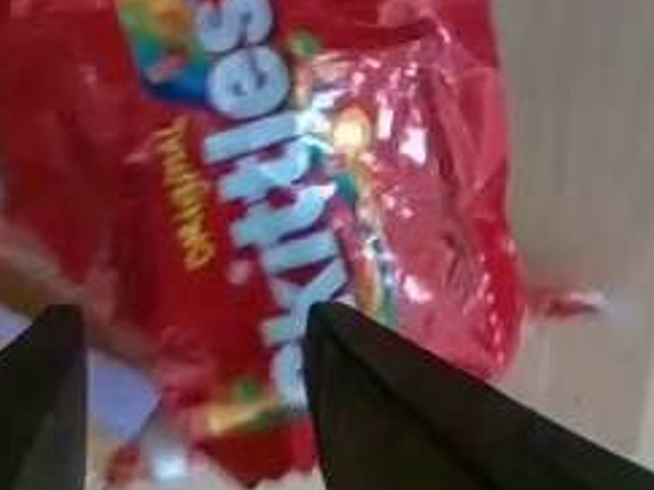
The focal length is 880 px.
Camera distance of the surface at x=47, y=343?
Depth: 9.0 centimeters.
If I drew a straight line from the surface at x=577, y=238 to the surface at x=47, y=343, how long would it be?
The distance is about 9.0 centimeters.
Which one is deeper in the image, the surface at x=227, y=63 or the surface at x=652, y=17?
The farther one is the surface at x=652, y=17.
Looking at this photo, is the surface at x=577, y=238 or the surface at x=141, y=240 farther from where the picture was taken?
The surface at x=577, y=238 is the farther one.
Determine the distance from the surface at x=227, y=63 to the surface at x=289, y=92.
Roughly 0.9 centimeters in a straight line.
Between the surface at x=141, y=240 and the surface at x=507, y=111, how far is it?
Roughly 5.5 centimeters.
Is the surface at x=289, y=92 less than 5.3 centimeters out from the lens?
No.
